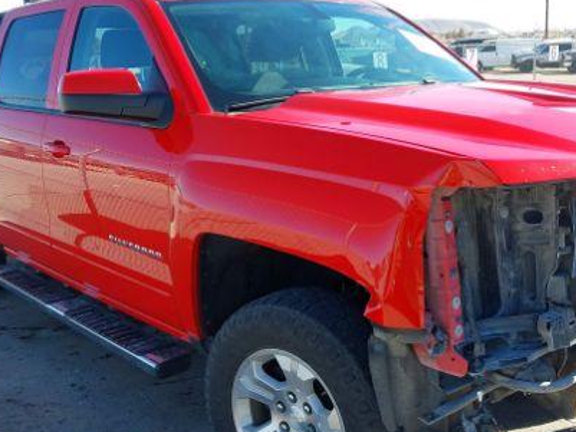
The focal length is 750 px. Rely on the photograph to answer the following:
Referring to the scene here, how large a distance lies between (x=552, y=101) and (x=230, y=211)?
1.33 m

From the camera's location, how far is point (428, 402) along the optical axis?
2.39m

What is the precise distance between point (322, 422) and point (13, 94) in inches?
121

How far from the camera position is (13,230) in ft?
15.7

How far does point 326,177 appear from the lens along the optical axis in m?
2.50

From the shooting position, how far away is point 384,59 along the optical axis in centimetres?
388

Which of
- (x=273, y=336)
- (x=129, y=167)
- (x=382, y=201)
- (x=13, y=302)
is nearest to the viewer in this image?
(x=382, y=201)

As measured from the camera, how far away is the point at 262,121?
2830 mm

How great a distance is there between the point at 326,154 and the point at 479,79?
1.73 m

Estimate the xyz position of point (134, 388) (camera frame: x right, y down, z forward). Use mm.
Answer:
(-884, 993, 4294)

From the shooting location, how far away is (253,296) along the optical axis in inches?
132

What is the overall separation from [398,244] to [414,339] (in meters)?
0.30

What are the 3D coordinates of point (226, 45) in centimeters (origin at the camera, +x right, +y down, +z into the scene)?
(-27, -76, 342)

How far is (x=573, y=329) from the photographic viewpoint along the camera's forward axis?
2.34 m

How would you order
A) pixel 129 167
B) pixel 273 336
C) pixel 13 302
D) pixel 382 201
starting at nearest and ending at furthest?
1. pixel 382 201
2. pixel 273 336
3. pixel 129 167
4. pixel 13 302

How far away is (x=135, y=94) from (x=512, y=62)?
128 ft

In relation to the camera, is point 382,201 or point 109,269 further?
point 109,269

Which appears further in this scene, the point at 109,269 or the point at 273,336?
the point at 109,269

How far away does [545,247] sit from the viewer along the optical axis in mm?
2314

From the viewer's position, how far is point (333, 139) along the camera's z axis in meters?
2.54

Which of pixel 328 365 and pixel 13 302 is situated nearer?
pixel 328 365

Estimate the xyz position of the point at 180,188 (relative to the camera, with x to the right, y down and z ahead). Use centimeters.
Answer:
(-43, -11, 306)

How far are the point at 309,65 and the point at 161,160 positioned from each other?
885mm
